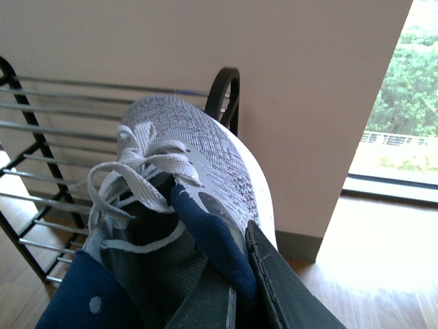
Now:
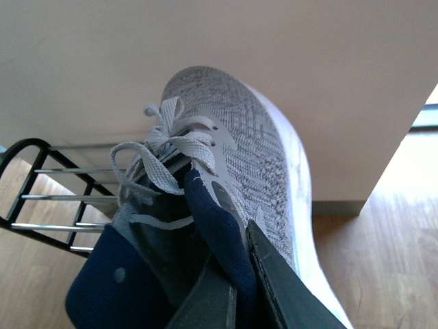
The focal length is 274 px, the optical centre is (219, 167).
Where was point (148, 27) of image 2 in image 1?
[170, 91]
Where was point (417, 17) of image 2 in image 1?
[359, 126]
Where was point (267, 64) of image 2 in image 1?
[253, 138]
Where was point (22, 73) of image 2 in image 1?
[54, 104]
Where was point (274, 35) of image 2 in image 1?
[261, 117]
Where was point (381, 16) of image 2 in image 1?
[336, 120]
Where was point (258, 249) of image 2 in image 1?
on the gripper
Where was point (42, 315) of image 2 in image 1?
out of view
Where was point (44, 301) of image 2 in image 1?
out of view
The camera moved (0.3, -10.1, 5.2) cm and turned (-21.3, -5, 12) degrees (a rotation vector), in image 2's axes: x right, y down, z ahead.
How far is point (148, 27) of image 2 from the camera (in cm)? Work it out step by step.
Match in image 1: (170, 91)
Lens distortion: small
Corrected for the turn = (170, 91) rotated by (21.3, 5, -12) degrees = (158, -22)
Shift in y = -22 - 27 = -49 px
Pixels from centre = -22 - 167 = -189 px
Depth = (focal length × move down - pixels from centre × move ahead) / shift = (274 × (-10.1) - (-189) × 5.2) / (-49) = (-2767.4 - (-982.8)) / (-49) = -1784.6 / (-49) = 36.4 cm
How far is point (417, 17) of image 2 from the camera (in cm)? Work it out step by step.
Match in image 1: (359, 126)
Lens distortion: small
Corrected for the turn = (359, 126) rotated by (21.3, 5, -12) degrees = (391, -36)
Shift in y = -36 - 17 = -53 px
Pixels from centre = -36 - 167 = -203 px
Depth = (focal length × move down - pixels from centre × move ahead) / shift = (274 × (-10.1) - (-203) × 5.2) / (-53) = (-2767.4 - (-1055.6)) / (-53) = -1711.8 / (-53) = 32.3 cm
